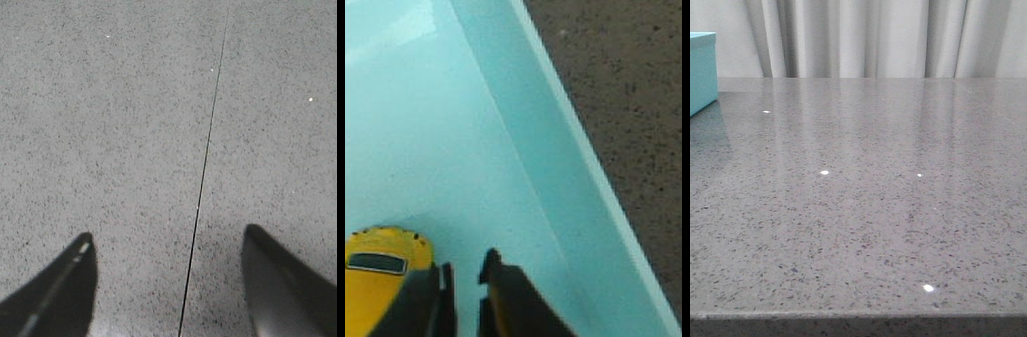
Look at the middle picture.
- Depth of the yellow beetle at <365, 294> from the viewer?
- The depth is 10.9 in.
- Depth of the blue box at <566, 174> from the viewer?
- The depth is 10.5 in.
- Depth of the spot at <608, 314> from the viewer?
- The depth is 11.4 in.
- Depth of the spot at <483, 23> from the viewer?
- The depth is 12.1 in.
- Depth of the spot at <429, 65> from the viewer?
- The depth is 13.7 in.
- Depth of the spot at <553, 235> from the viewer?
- The depth is 12.8 in.
